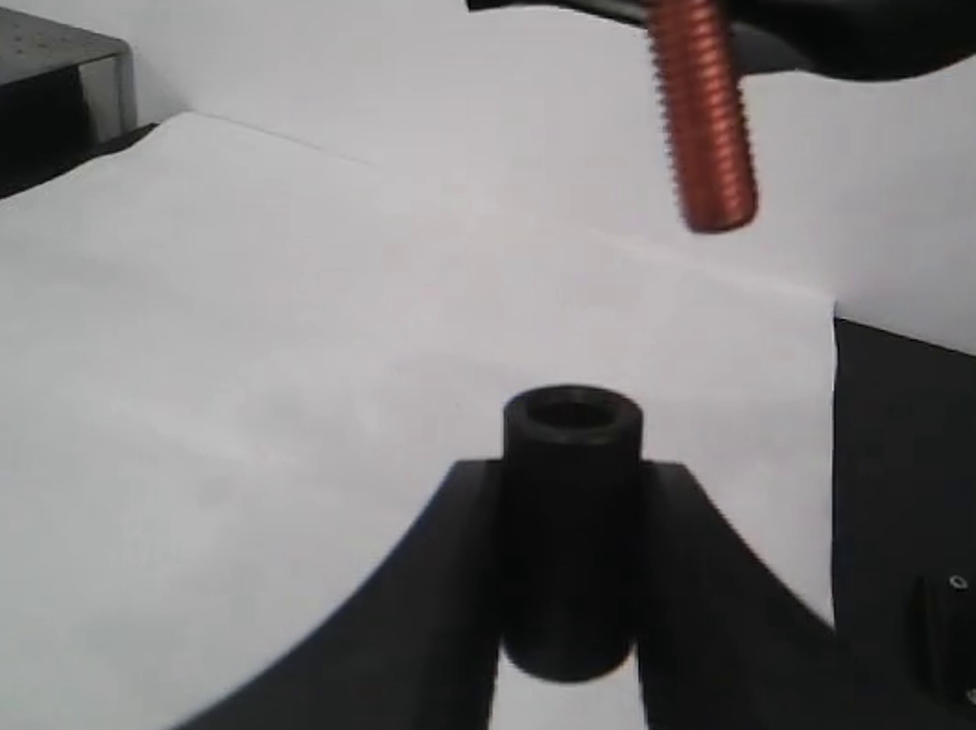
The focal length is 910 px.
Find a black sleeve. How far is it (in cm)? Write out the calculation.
Position in the image: (572, 535)
Opposite edges: (544, 679), (580, 386)
Size in the image = √((580 − 544)² + (679 − 386)²) = 295 px
Real size ≈ 3.6 cm
Distance = focal length × real size ÷ size in the image = 910 × 3.6 ÷ 295 = 11.1 cm
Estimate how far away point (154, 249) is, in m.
0.58
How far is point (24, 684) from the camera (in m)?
0.35
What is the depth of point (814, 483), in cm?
52.9
